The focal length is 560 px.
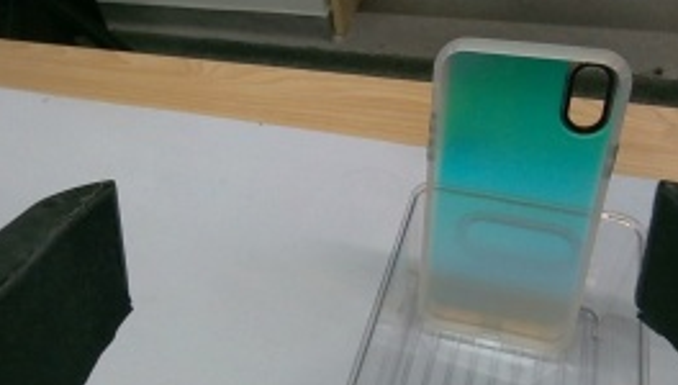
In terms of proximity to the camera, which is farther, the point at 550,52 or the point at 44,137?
the point at 44,137

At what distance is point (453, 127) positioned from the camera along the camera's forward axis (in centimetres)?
23.9

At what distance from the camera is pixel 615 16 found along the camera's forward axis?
155.2 cm

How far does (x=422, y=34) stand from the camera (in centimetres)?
159.6

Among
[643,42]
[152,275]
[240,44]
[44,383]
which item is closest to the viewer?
[44,383]

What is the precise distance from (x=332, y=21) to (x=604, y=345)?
144.6cm

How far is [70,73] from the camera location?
54.2 centimetres

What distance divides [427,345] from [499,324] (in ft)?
0.123

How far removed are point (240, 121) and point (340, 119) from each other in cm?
8.0

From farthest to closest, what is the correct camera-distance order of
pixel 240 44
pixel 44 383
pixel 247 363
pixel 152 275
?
pixel 240 44 → pixel 152 275 → pixel 247 363 → pixel 44 383

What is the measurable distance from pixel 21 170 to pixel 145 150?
96mm

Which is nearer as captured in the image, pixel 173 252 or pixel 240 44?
pixel 173 252

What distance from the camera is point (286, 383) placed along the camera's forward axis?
28.5cm

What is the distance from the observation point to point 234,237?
0.352 metres

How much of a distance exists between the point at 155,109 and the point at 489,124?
0.309 m

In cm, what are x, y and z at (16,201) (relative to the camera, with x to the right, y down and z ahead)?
(-23.3, 0.6, 39.7)

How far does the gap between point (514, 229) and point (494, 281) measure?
0.100ft

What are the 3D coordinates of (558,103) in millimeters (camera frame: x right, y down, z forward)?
(87, -35, 221)

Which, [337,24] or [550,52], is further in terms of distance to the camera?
[337,24]

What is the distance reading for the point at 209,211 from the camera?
1.211ft

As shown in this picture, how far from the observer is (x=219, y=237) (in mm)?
354

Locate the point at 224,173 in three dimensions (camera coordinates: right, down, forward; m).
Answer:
(-0.081, -0.014, 0.392)

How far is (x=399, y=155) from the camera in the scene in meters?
0.384
